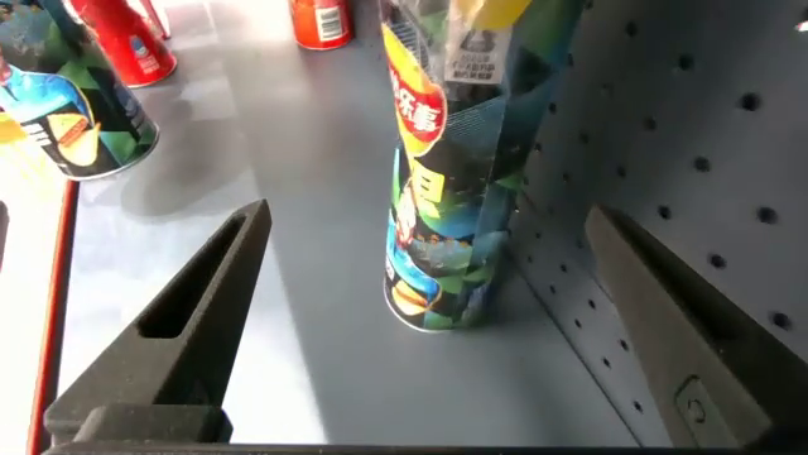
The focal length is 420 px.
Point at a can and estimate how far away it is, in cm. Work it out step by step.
Pixel: (321, 24)
Edges: (293, 25), (350, 25)
Size in the image = 350 - 293 = 57 px
True size ≈ 6.2 cm
Depth = focal length × true size / size in the image = 420 × 6.2 / 57 = 45.7 cm
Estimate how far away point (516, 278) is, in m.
0.300
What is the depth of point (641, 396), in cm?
22.7
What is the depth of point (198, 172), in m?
0.365
